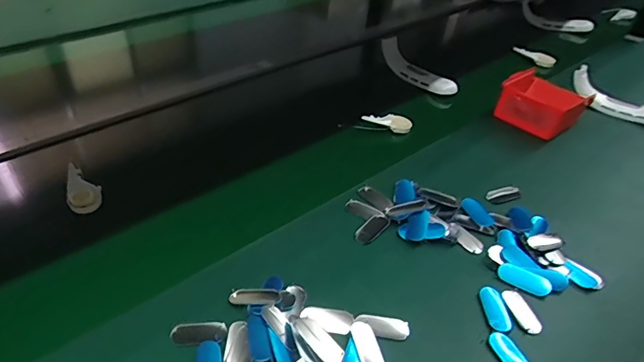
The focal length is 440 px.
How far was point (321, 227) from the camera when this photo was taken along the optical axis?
1.921 ft

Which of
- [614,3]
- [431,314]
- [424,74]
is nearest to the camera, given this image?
[431,314]

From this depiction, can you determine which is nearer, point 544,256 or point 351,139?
point 544,256

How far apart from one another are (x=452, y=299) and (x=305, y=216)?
0.209 metres

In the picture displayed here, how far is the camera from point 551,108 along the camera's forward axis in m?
0.780

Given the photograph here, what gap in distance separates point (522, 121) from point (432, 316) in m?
0.461

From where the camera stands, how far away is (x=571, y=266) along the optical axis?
0.565 m

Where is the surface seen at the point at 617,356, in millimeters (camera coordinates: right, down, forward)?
(310, 188, 494)

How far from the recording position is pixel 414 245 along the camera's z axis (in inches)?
22.73

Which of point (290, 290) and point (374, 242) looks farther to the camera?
point (374, 242)

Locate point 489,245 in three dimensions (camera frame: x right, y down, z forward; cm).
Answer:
(21.1, 8.4, 58.9)

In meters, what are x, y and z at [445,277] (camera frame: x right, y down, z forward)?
(0.147, 0.118, 0.549)

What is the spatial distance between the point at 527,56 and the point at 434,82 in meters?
0.277

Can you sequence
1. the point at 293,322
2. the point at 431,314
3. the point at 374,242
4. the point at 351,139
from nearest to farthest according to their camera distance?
the point at 293,322 < the point at 431,314 < the point at 374,242 < the point at 351,139

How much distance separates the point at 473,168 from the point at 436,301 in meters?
0.281

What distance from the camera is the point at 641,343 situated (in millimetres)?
511

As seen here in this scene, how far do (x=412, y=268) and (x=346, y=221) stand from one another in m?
0.105

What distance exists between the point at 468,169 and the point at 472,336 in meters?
0.317

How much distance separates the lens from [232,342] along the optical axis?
0.444 meters

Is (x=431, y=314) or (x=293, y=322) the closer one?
(x=293, y=322)

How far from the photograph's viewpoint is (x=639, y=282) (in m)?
0.582

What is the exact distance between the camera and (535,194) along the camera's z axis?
2.335ft

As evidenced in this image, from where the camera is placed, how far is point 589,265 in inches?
22.97
